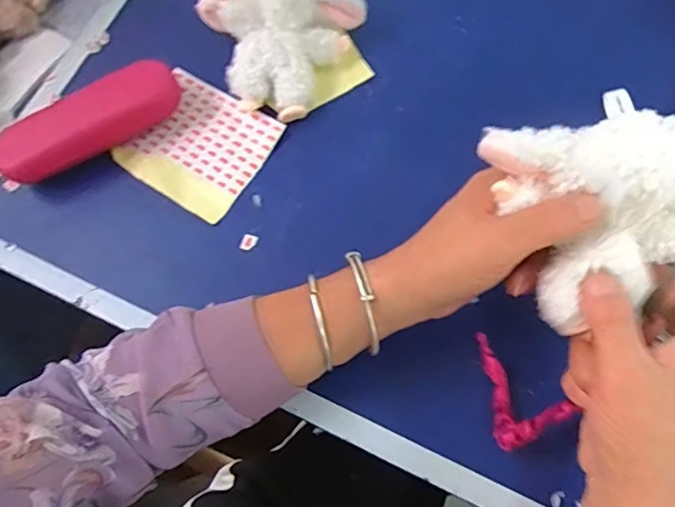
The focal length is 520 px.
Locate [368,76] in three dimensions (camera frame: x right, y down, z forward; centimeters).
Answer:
(2.9, -14.8, 46.0)

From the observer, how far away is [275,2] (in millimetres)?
437

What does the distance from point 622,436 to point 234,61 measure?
39.0cm

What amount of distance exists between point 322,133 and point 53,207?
0.742 feet

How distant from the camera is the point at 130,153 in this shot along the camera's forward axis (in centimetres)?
46.3

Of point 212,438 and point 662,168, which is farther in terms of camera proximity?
point 212,438

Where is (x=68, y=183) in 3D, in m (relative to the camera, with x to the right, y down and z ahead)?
(-0.215, -0.054, 0.460)

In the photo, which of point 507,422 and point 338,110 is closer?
point 507,422

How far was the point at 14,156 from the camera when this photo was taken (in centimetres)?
43.8

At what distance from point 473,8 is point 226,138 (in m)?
0.24

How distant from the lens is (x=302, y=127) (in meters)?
0.45

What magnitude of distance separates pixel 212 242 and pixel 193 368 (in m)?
0.13

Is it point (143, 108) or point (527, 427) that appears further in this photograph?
point (143, 108)

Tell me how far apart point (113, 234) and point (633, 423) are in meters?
0.39

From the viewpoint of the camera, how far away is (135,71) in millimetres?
449

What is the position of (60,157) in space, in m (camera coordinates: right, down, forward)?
(-0.214, -0.072, 0.447)

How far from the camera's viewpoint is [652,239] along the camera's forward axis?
0.27 m

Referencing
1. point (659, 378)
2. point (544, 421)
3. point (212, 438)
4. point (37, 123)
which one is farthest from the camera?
point (37, 123)

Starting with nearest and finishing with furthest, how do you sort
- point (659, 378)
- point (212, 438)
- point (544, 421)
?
point (659, 378)
point (544, 421)
point (212, 438)

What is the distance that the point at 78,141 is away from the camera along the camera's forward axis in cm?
44.5

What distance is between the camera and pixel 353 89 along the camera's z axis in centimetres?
45.7

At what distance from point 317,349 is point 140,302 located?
16.6 cm

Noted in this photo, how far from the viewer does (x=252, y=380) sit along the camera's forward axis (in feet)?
1.05
